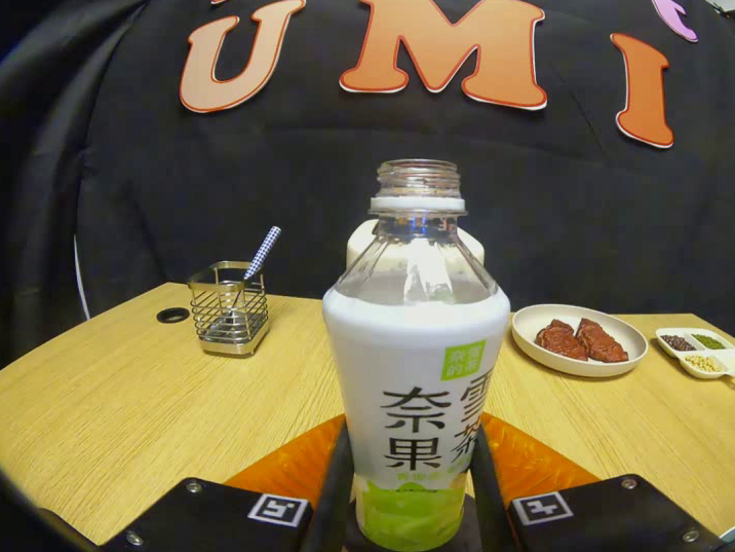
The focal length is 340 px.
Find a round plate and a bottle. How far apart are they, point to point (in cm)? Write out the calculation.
Round plate: at (534, 316), depth ≈ 46.2 cm
Bottle: at (416, 303), depth ≈ 8.2 cm
Offset in the image plane ≈ 18.2 cm
Depth offset = 46.2 - 8.2 = 38.0 cm
Straight-line distance = √(offset in the image plane² + depth offset²) = √(18.2² + 38.0²) = 42.1 cm
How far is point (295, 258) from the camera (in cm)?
55.6
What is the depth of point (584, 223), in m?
0.529
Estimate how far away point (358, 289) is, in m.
0.089
